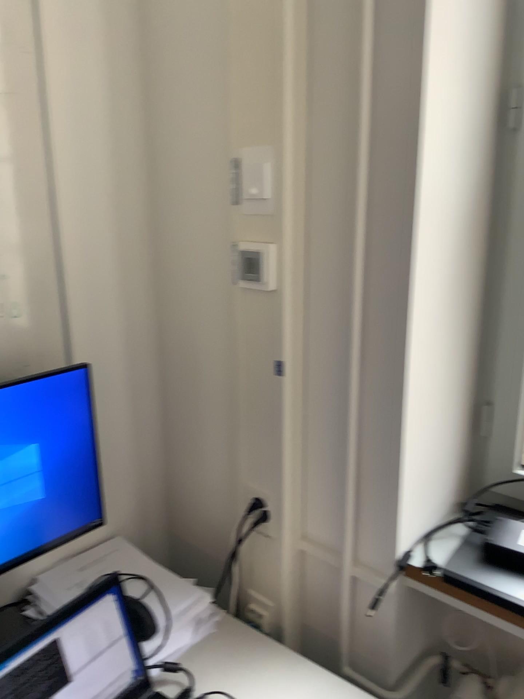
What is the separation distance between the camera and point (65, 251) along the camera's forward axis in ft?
3.85

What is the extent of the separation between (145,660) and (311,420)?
53cm

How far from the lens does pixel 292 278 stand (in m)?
1.04

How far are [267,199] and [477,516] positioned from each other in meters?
0.73

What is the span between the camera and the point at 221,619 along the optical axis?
46.6 inches

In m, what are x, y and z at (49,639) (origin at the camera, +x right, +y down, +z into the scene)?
(-0.33, 0.46, 0.90)

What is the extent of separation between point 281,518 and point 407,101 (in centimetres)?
79

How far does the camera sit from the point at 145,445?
4.71 ft

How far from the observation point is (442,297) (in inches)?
40.8

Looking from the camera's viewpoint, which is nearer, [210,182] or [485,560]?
[485,560]

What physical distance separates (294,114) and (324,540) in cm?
82

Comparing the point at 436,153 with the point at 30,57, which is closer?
the point at 436,153

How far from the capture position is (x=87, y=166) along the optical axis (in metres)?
1.19

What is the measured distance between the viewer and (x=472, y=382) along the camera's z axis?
1.20 meters

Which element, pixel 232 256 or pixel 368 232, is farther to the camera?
pixel 232 256

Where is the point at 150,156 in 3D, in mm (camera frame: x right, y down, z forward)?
(-249, -418, 1302)

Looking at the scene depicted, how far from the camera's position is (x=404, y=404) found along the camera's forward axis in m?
1.00

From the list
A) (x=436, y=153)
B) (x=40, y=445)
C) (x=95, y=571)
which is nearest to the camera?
(x=436, y=153)

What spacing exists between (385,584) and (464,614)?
281 mm

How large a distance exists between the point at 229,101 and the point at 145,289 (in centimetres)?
47

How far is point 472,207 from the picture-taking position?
1.07m

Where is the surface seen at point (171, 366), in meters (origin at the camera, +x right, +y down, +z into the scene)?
(-0.22, 0.06, 1.41)

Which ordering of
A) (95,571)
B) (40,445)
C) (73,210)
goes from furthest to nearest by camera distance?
(95,571)
(73,210)
(40,445)
